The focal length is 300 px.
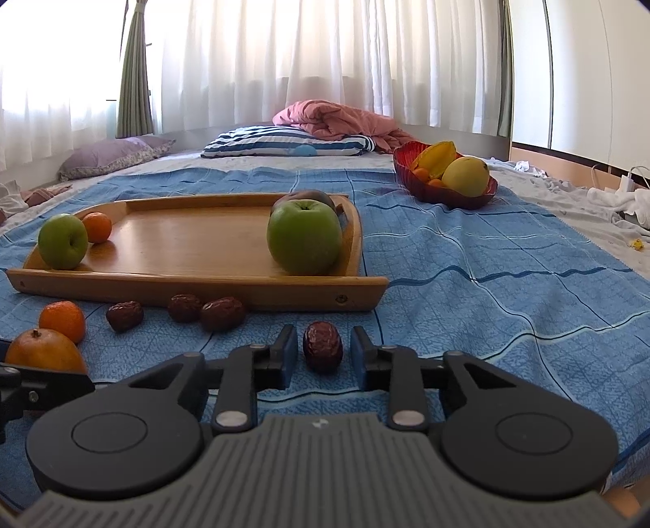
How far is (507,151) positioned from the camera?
5.235ft

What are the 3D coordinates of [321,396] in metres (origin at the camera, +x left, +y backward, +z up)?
(0.000, -0.136, -0.066)

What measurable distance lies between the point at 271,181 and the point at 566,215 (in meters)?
0.632

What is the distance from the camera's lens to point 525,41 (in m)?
1.027

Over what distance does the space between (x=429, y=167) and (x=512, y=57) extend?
1539 millimetres

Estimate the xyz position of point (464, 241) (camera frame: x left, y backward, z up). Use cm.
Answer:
(-16.1, -31.9, 2.0)

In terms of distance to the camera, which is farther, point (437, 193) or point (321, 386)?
point (437, 193)

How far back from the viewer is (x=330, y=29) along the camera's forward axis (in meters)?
1.371

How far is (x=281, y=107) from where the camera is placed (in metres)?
1.579

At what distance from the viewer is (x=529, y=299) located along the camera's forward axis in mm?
206

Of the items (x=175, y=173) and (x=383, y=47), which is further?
(x=383, y=47)

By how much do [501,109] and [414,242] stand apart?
5.936ft

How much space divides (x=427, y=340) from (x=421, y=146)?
0.558 metres

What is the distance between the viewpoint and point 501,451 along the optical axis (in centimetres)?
4.1

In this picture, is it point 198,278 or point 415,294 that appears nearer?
point 198,278

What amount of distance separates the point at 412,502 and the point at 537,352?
6.34 inches

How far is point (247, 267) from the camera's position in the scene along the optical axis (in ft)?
0.842

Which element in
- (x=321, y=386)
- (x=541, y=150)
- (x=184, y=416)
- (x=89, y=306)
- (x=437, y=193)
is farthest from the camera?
(x=541, y=150)

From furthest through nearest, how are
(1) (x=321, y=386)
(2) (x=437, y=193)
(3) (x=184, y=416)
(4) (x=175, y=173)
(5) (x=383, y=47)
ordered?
(5) (x=383, y=47)
(4) (x=175, y=173)
(2) (x=437, y=193)
(1) (x=321, y=386)
(3) (x=184, y=416)

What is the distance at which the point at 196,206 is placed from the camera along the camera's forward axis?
1.377ft

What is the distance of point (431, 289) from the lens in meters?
0.221

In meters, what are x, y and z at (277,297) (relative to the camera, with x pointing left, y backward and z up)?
(0.031, -0.202, -0.026)

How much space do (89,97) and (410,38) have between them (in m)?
1.846
